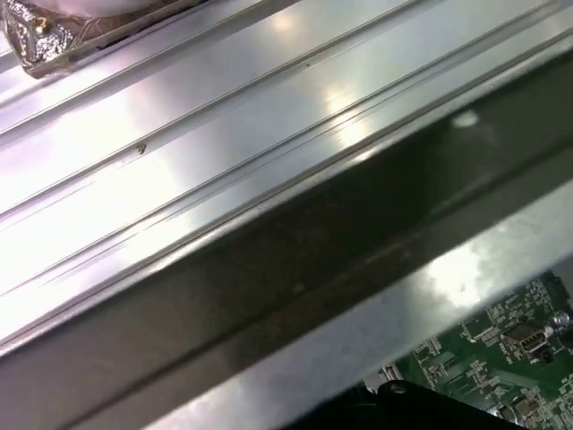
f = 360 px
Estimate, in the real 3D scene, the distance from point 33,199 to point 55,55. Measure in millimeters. 82 millimeters.
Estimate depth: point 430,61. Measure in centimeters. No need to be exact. 21 centimeters.
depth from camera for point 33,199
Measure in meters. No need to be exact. 0.20 meters.
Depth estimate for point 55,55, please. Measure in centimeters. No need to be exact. 20 centimeters.
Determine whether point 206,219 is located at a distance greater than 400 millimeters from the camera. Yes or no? No.
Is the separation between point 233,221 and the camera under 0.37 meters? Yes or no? Yes.
